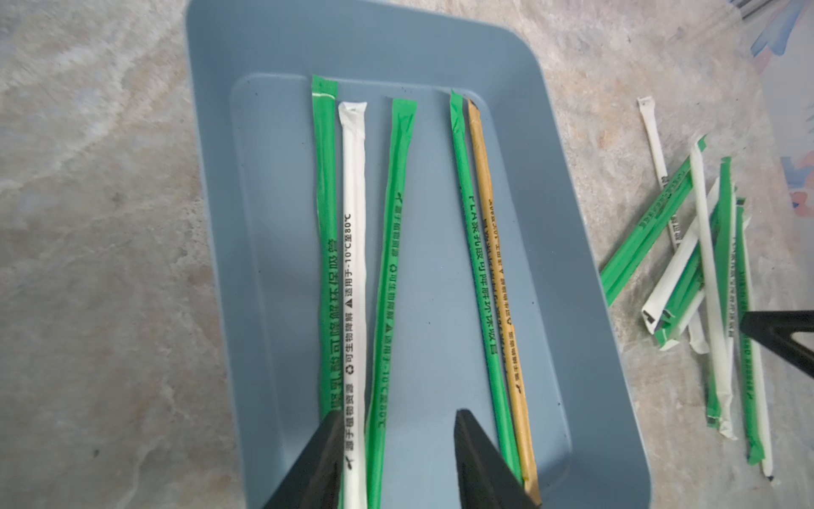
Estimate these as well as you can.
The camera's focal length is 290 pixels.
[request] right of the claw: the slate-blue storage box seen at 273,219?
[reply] no
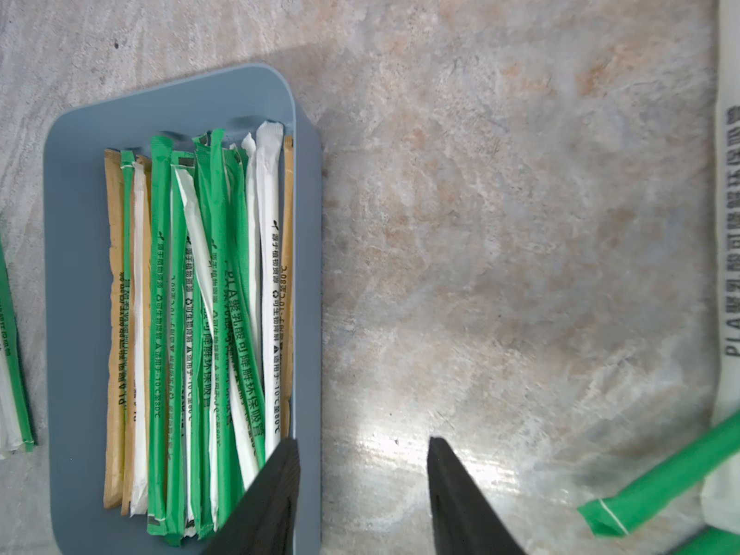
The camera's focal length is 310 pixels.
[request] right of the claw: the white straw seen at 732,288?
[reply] yes
